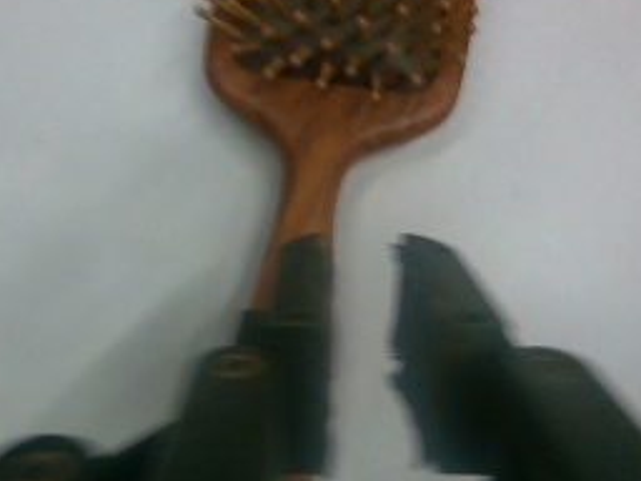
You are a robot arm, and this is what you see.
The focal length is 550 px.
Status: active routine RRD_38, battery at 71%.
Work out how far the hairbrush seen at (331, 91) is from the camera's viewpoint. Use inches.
Roughly 6.7 in.
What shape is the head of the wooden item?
It is a broad, flat paddle shape with rounded corners.
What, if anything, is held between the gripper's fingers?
Nothing is between them
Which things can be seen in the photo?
A wooden hairbrush on a pale surface and the dark fingers of a gripper are in view.
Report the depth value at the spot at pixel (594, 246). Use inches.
Depth: 7.0 in.
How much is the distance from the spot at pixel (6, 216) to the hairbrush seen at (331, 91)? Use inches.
It comes to 4.5 in.
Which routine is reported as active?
The active routine is RRD_38.
